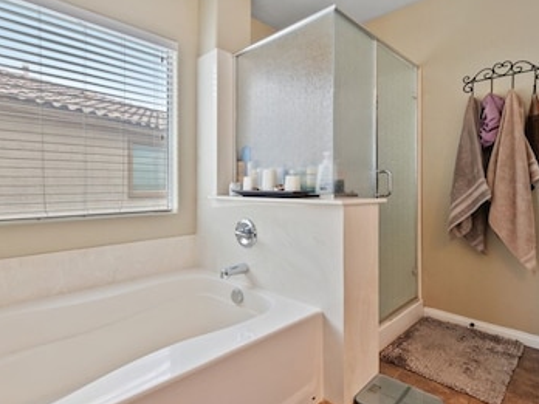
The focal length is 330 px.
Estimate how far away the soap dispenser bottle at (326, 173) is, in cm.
173.1
